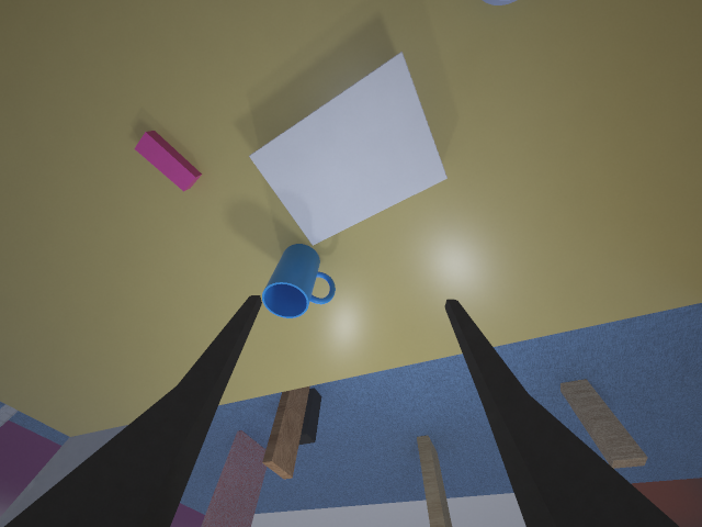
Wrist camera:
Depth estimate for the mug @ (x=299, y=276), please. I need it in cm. around 38.7 cm
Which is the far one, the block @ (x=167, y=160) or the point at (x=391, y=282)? the point at (x=391, y=282)
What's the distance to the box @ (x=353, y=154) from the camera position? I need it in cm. around 33.4 cm
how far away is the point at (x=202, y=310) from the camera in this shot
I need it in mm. around 559 mm
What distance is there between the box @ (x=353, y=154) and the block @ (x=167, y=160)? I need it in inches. around 10.7 in
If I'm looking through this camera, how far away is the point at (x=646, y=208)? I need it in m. around 0.398 m
